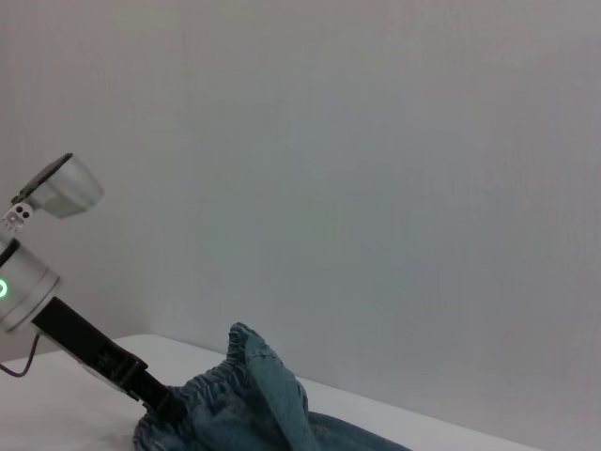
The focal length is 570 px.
camera range to the point at (578, 116) (inches) = 17
measured depth of the shorts at (254, 405) (inches) = 19
depth at the point at (397, 199) (inches) = 21
measured distance the point at (495, 68) to the shorts at (254, 405) (inches) = 13
measured distance the point at (569, 253) to the point at (578, 116) (inches) = 4
the point at (286, 362) vs the point at (495, 68) farther = point at (286, 362)
distance from the point at (577, 272) to the point at (286, 362) (inches) = 14
distant one of the point at (577, 272), the point at (171, 301) = point at (171, 301)
